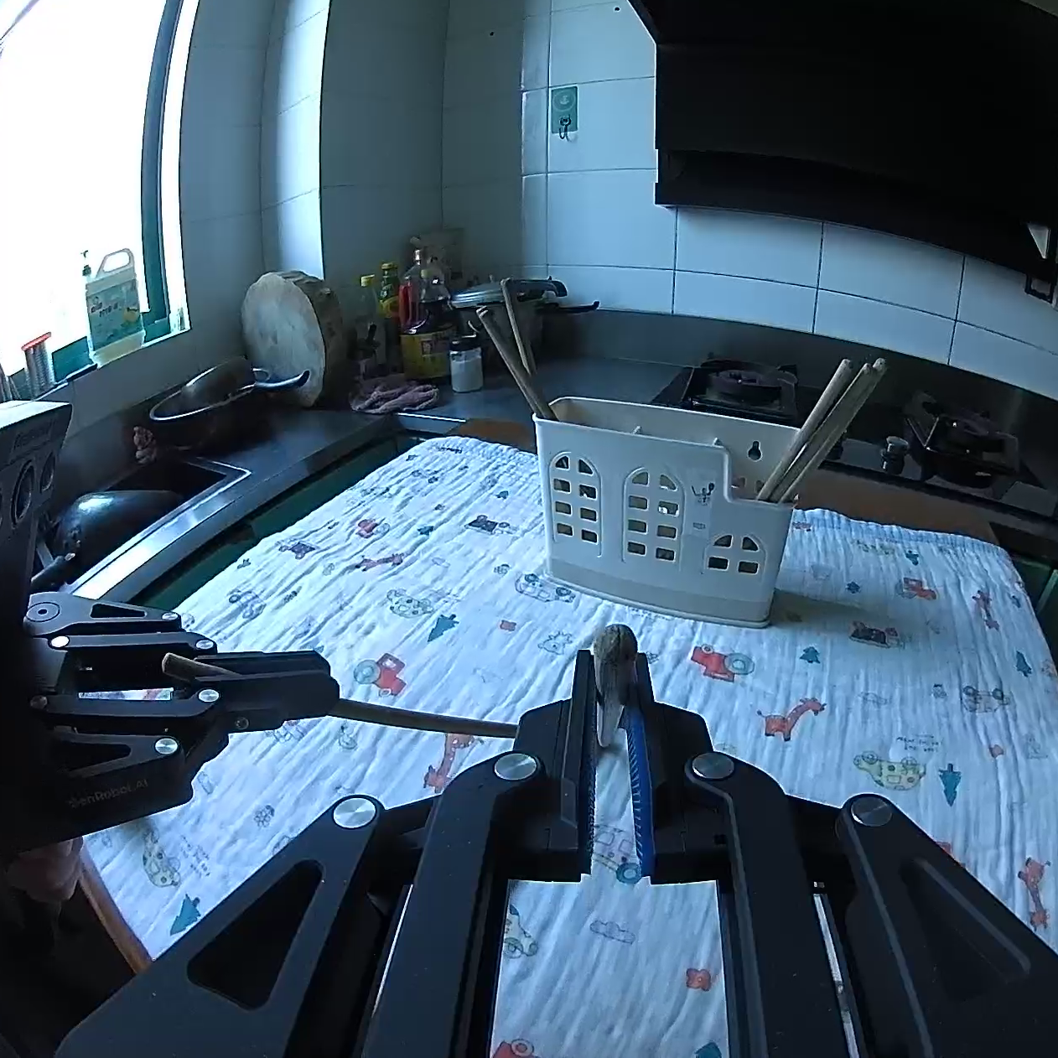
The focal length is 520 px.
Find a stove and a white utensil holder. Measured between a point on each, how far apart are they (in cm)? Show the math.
Stove: at (929, 443), depth ≈ 75.9 cm
White utensil holder: at (654, 518), depth ≈ 36.7 cm
Difference in the image plane ≈ 55.2 cm
Depth difference = 75.9 - 36.7 = 39.2 cm
Total distance = sqrt(difference in the image plane^2 + depth difference^2) = sqrt(55.2^2 + 39.2^2) = 67.7 cm
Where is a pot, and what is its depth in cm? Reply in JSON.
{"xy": [216, 405], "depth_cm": 72.2}
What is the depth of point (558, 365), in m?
1.14
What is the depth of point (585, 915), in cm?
20.3
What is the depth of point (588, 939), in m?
0.19
